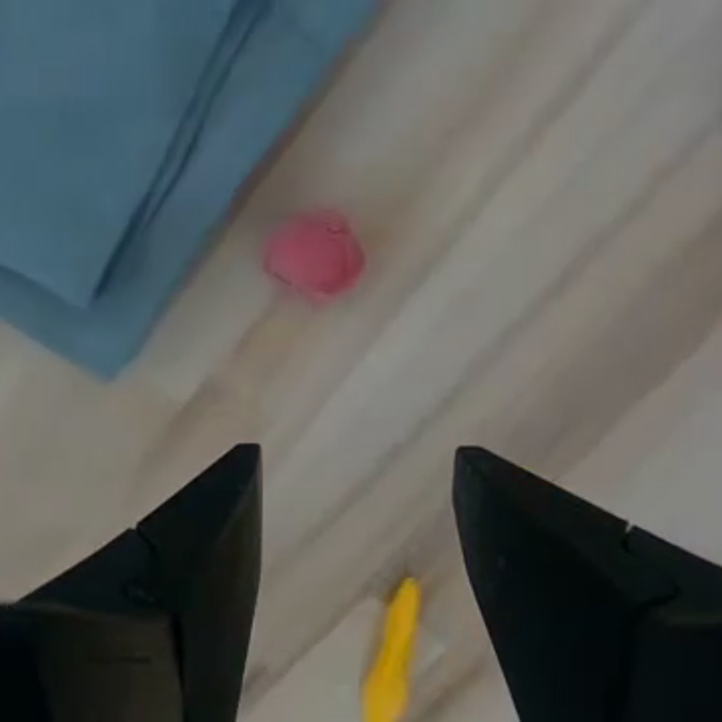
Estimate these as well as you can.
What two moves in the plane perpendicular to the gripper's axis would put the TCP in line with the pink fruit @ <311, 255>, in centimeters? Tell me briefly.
Shift 0.7 centimeters to the left and 2.2 centimeters up.

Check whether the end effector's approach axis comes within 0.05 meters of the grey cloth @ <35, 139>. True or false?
false

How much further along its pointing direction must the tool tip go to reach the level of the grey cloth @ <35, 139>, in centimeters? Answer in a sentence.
The gripper's remaining advance to be level with the grey cloth @ <35, 139> is 8.3 centimeters.

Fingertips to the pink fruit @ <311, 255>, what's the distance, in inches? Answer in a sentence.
The pink fruit @ <311, 255> is located 3.5 inches from the end effector's fingertips.

